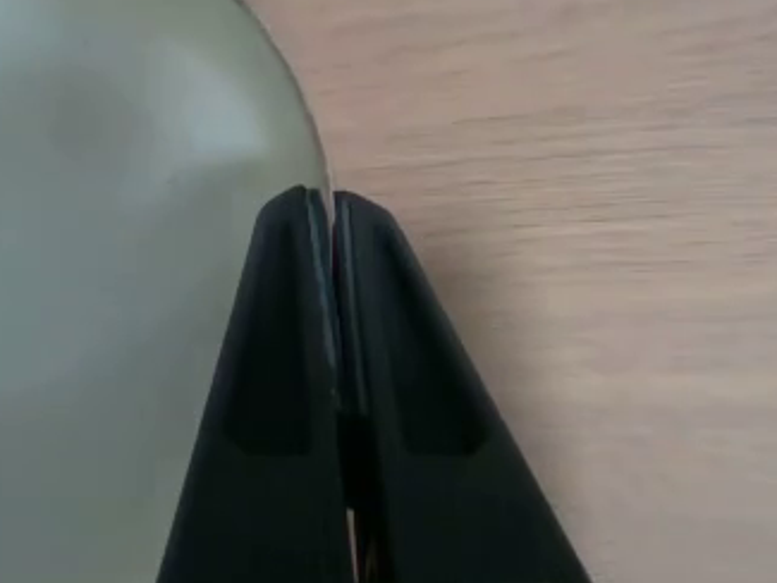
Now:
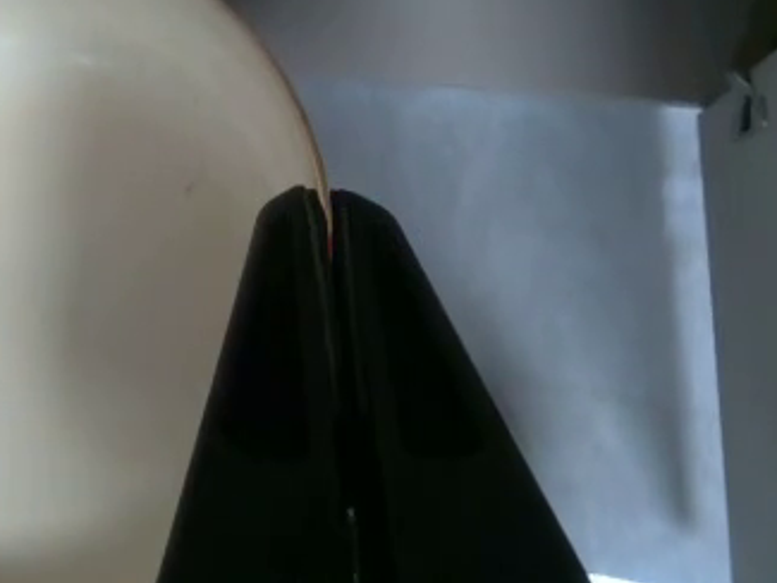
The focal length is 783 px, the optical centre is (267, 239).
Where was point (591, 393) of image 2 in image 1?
out of view
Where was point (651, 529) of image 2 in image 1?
out of view
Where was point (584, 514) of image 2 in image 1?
out of view
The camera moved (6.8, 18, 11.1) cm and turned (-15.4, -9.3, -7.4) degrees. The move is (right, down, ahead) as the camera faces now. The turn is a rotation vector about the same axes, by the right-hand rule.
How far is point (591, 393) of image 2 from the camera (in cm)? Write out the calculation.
In image 1: out of view, so can't triangulate
Estimated depth ≈ 74.4 cm
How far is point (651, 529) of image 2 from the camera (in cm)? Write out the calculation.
In image 1: out of view, so can't triangulate
Estimated depth ≈ 73.1 cm
